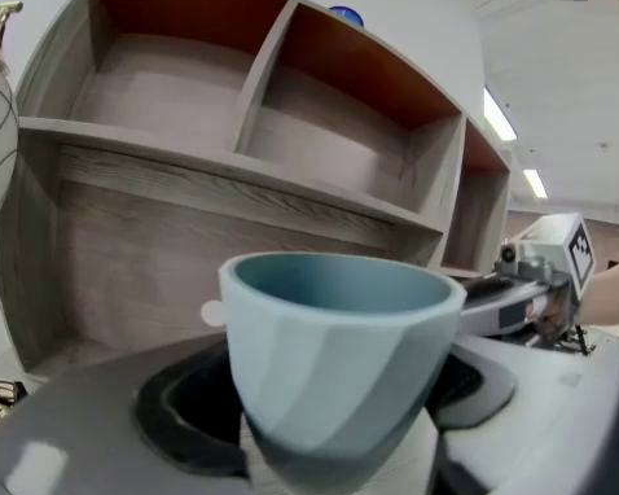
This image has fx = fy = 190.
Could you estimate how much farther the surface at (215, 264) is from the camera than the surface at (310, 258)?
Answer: approximately 17.8 cm
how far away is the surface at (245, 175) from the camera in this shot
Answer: approximately 19.9 cm
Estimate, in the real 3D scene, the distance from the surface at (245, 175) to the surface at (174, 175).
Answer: approximately 12.3 cm
